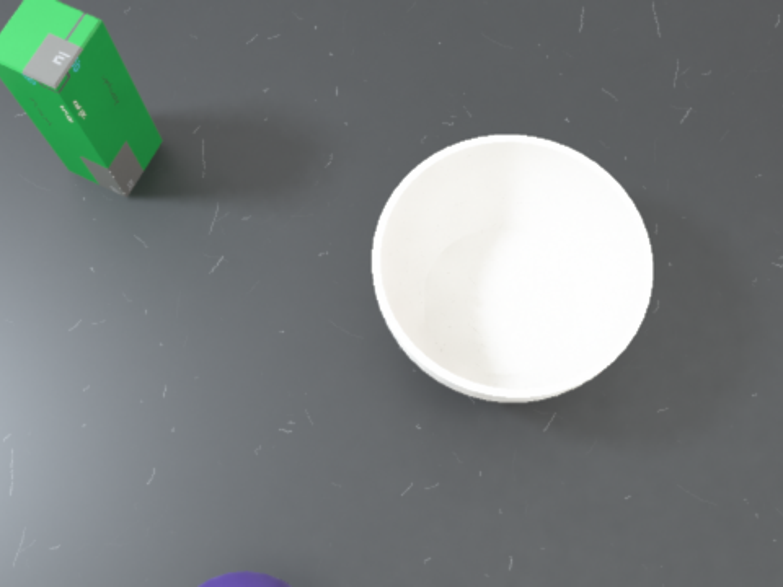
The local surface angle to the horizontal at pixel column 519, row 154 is 84 deg.
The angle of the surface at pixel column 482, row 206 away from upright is 32 deg.
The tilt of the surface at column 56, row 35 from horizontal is 0 deg.
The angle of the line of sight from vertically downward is 19 deg.
